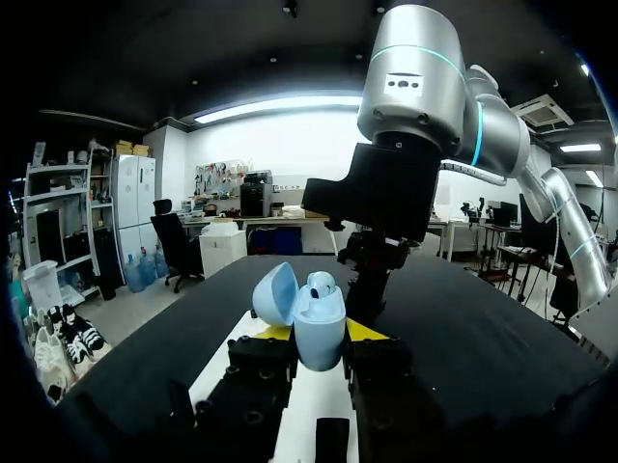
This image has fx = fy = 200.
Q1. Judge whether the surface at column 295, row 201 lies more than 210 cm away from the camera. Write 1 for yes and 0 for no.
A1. 1

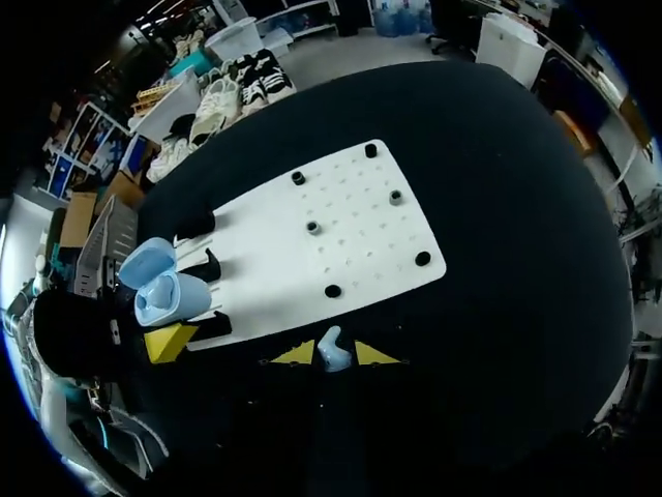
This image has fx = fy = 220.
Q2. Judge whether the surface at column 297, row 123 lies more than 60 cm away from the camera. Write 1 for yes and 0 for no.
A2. 0

